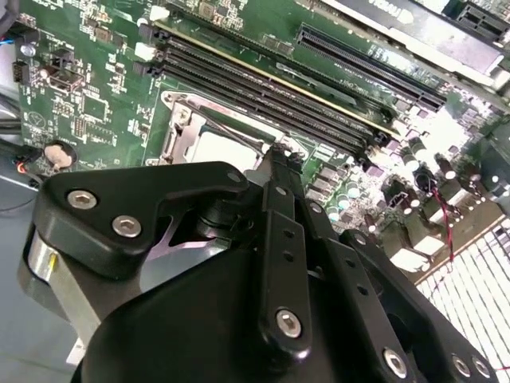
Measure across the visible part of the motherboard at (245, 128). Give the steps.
Actual size ≈ 31.6 cm
Opposite edges: (22, 128), (493, 128)
Size in pixels = 493 - 22 = 471 px
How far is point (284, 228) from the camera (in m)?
0.09
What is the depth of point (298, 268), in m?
0.08
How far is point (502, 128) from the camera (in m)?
0.18
